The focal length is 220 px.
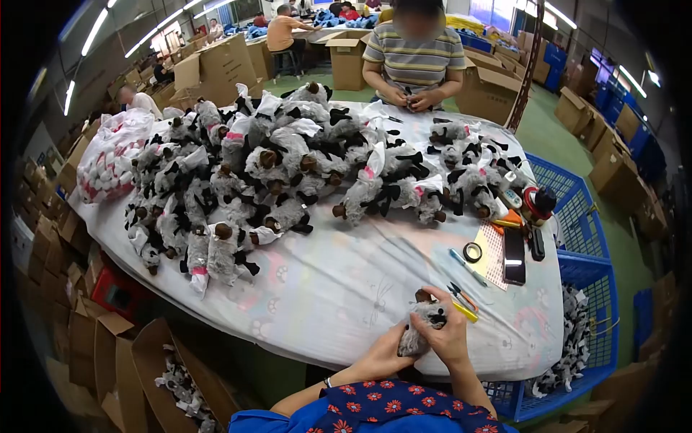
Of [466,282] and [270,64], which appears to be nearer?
[466,282]

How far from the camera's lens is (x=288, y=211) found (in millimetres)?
541

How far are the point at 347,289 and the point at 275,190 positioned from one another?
11.40 inches

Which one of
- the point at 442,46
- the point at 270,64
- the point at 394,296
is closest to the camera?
the point at 394,296

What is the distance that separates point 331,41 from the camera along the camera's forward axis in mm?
1887

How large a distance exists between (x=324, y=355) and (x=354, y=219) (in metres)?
0.318

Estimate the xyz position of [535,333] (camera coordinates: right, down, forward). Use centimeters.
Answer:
(49.2, 29.2, 37.6)

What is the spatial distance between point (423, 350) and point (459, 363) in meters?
0.070

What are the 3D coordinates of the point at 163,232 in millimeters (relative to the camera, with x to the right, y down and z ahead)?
(-569, 28, 497)

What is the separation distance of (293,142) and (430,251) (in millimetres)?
429

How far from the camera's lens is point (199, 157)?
566 mm

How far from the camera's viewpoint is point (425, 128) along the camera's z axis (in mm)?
791

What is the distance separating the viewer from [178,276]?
49.0 cm

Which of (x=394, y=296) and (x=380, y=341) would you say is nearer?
(x=380, y=341)

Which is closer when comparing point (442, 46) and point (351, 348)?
point (351, 348)

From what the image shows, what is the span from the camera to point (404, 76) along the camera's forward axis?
2.641 feet

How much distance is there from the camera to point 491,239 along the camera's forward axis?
0.538 metres

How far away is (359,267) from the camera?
51.2cm

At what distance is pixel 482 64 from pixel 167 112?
11.601 ft

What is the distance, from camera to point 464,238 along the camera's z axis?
0.544 m

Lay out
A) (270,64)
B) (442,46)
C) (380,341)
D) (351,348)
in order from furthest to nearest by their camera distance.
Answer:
(270,64) > (442,46) > (351,348) > (380,341)

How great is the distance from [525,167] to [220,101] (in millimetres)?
1794

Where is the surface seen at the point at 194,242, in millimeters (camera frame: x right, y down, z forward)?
(-427, 54, 498)
